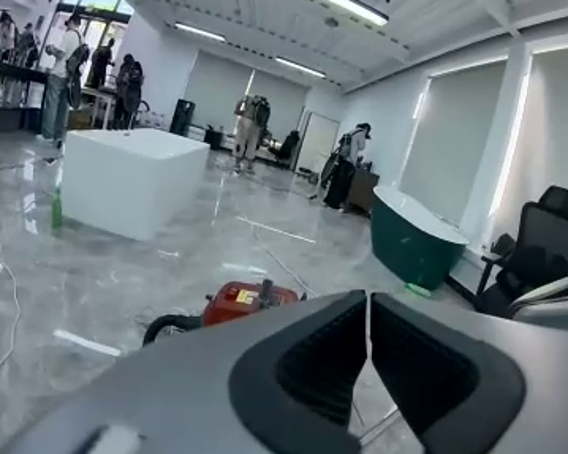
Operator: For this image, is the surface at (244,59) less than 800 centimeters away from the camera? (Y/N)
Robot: Y
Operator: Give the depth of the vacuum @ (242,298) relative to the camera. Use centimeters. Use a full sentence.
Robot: From the lens, the vacuum @ (242,298) is about 76.4 centimeters away.
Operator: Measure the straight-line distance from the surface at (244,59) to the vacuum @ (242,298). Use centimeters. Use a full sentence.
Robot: The vector from the surface at (244,59) to the vacuum @ (242,298) has a length of 574.4 centimeters.
